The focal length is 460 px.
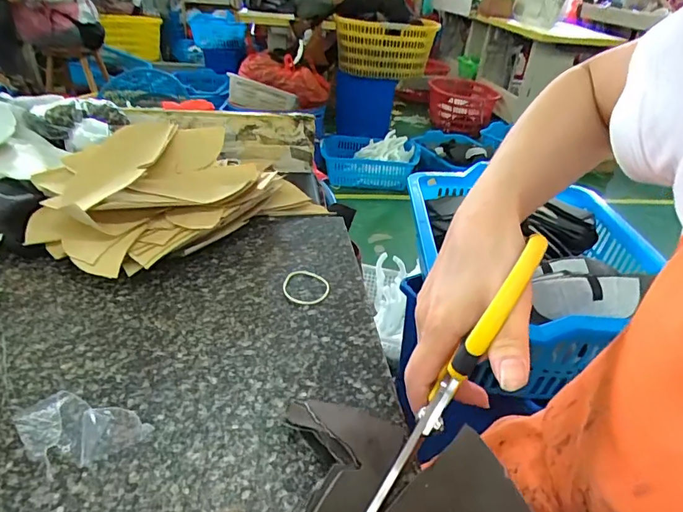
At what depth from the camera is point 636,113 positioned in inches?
11.13

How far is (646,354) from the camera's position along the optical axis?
0.21 meters

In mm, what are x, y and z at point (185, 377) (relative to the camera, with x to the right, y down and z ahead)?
(-110, 86, 324)

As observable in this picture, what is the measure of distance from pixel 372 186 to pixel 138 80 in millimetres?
1366

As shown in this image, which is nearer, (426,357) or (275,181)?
(426,357)

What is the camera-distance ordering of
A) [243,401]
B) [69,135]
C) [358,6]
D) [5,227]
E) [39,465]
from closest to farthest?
1. [39,465]
2. [243,401]
3. [5,227]
4. [69,135]
5. [358,6]

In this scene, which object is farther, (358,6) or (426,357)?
(358,6)

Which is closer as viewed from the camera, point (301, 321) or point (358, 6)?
point (301, 321)

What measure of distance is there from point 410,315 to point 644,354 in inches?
30.74

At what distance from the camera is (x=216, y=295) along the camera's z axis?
0.40m

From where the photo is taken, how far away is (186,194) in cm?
45.2

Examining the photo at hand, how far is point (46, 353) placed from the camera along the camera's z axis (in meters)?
0.33

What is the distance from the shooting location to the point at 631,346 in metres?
0.22

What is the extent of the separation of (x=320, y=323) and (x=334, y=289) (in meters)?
0.05

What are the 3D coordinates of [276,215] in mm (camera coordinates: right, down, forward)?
(-74, -47, 528)

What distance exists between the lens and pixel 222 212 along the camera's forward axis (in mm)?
452

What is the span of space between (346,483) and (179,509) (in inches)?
3.60

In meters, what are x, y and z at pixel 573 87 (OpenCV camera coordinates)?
(0.183, -0.133, 0.361)

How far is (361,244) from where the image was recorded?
192.4cm

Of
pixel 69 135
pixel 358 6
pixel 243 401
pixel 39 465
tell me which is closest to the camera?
pixel 39 465

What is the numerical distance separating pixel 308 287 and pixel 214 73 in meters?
2.48

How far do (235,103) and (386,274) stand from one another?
128.2 cm

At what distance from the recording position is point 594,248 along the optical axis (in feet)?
2.83
